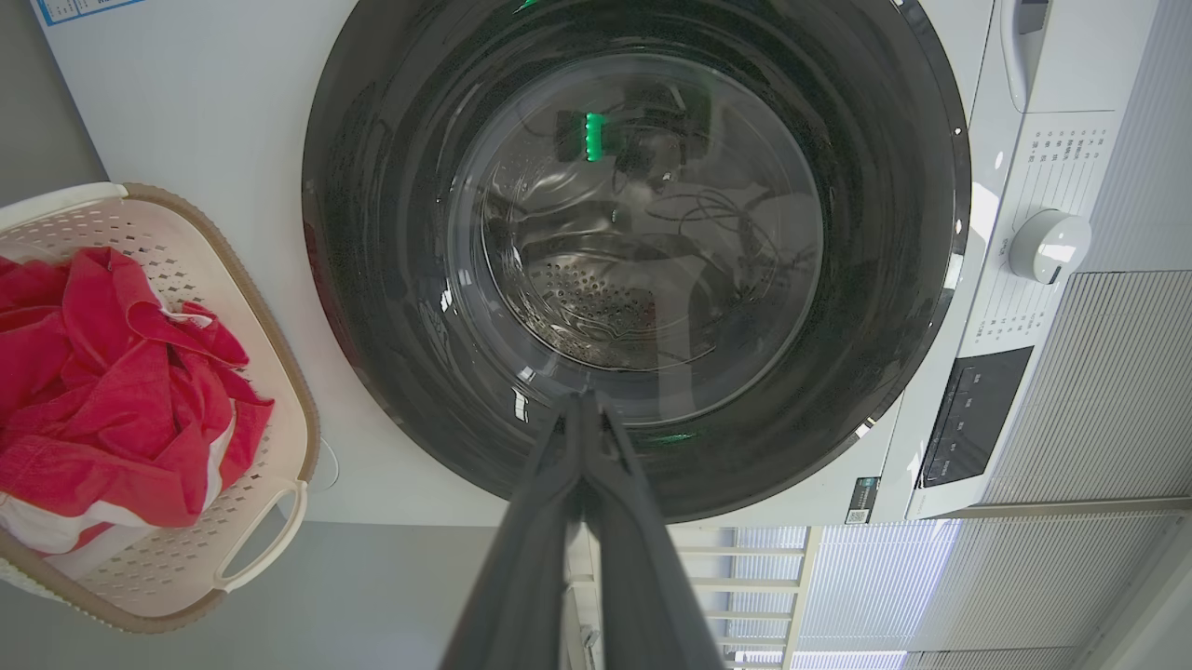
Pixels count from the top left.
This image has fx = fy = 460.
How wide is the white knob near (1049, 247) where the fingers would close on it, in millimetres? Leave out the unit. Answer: 48
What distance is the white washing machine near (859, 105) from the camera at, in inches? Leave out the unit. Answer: 10.4
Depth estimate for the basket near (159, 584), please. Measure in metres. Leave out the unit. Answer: 0.310
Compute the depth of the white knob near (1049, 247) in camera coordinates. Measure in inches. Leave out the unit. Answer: 11.6
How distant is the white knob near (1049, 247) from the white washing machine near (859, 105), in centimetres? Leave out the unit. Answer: 17.3
